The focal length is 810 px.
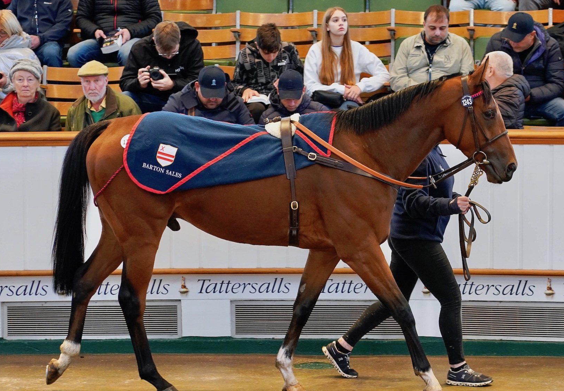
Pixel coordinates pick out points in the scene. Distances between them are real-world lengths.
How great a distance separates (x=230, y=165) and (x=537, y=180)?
243cm

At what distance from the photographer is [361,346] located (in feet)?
20.7

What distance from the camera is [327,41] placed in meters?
7.90

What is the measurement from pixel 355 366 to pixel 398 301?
132 cm

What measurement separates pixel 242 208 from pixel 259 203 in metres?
0.11

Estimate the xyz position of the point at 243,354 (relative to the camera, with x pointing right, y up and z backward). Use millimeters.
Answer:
(-297, -1244, -6303)

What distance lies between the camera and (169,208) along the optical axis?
5054 mm

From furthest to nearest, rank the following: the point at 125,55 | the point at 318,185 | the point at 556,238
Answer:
the point at 125,55
the point at 556,238
the point at 318,185

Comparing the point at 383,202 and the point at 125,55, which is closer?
the point at 383,202

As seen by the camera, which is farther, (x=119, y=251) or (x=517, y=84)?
(x=517, y=84)

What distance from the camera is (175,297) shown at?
628 cm

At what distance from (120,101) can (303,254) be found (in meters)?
2.06

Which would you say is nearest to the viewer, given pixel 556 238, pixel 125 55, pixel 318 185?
pixel 318 185

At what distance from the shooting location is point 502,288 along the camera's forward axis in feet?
20.0

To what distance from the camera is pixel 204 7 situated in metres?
10.6

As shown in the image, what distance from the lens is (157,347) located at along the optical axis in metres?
6.31

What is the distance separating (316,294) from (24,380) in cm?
211

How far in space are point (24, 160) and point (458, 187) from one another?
130 inches

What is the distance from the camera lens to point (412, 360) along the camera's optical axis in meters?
4.94

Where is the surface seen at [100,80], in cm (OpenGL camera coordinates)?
(-152, 96, -679)

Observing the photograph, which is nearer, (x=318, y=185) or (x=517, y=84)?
(x=318, y=185)

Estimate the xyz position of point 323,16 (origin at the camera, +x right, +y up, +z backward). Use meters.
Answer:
(0.48, 2.09, -9.48)

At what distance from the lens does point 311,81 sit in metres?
7.79
